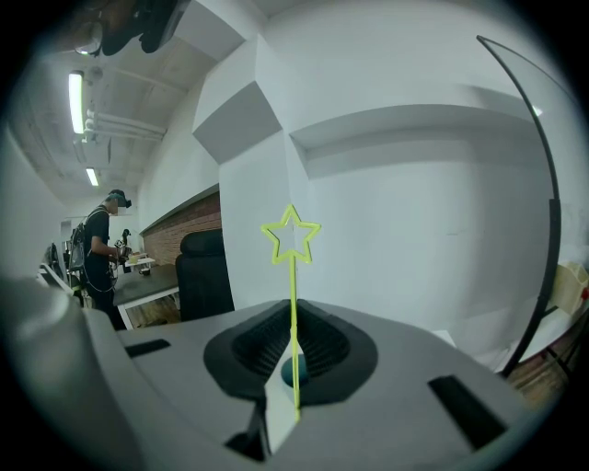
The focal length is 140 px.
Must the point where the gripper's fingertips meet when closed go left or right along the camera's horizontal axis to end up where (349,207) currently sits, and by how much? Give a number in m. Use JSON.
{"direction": "right", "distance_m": 0.226}

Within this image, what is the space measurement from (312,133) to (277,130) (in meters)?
0.14

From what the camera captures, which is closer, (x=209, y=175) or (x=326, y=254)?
(x=326, y=254)

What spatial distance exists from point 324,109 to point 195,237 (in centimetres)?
98.3

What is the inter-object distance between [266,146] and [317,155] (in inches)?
9.06

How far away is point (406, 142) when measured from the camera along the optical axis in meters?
0.40

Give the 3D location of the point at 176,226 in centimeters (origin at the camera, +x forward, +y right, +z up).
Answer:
(141.5, -146.5, 8.2)

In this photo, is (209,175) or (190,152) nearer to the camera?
(209,175)

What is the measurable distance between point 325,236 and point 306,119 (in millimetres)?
470

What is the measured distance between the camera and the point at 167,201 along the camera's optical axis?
1176 mm

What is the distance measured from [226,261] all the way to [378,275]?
2.274ft

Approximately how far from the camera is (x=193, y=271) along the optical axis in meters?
0.78

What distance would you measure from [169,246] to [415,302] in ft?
8.56

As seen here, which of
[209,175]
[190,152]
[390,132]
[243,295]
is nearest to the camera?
[390,132]

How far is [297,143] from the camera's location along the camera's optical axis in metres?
0.52

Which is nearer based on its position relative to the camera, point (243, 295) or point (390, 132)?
point (390, 132)

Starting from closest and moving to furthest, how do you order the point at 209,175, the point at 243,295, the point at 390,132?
the point at 390,132
the point at 243,295
the point at 209,175

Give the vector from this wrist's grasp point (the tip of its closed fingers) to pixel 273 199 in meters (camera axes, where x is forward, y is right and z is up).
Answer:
(0.376, -0.067, 0.175)

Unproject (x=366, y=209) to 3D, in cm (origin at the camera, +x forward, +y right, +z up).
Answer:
(50.1, 28.0, 9.4)

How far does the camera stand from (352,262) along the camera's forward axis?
0.54 meters

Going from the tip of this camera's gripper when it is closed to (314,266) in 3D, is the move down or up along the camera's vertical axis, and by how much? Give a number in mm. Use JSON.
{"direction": "down", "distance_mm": 88}

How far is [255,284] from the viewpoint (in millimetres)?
563

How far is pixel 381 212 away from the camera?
0.47m

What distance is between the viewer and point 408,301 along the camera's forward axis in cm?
44.1

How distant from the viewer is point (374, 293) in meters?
0.51

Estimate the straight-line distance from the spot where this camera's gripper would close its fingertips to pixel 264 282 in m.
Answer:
0.47

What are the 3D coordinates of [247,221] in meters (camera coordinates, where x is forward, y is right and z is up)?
(0.553, -0.196, 0.050)
